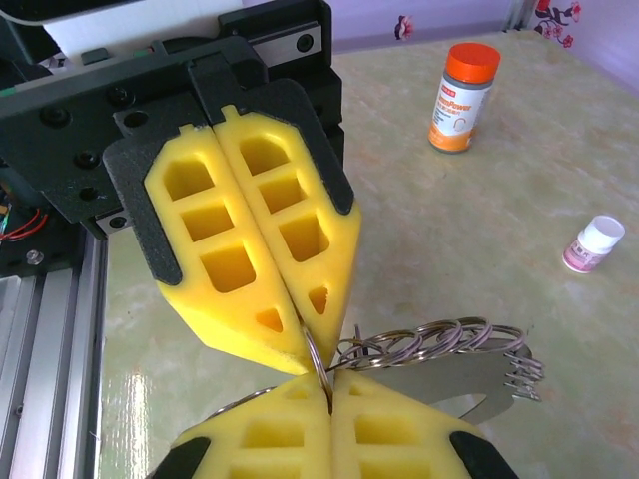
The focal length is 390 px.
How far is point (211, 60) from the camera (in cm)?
10.1
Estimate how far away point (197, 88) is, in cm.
9.9
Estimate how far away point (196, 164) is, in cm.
9.5
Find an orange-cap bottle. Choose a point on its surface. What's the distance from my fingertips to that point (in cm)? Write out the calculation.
Where the fingertips would meet: at (329, 392), depth ~ 9.3 cm
Orange-cap bottle: at (473, 62), depth ~ 38.1 cm
Ahead = object depth - fingertip depth = 38.1 - 9.3 = 28.8 cm
Right of the fingertips ~ 14.8 cm
Down from the fingertips ~ -21.2 cm
Distance = sqrt(ahead**2 + right**2 + down**2) = sqrt(28.8**2 + 14.8**2 + (-21.2)**2) = 38.7 cm
